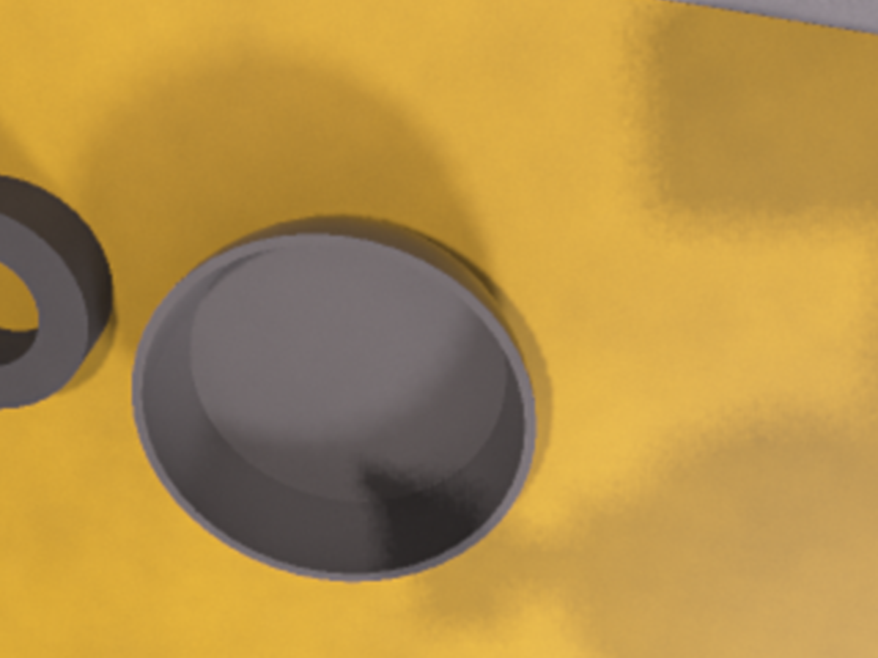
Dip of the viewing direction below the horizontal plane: 60 degrees
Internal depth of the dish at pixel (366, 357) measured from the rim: 23 mm
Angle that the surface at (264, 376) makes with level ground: 0 degrees
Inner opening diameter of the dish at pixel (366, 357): 92 mm
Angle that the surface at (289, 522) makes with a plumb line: 16 degrees
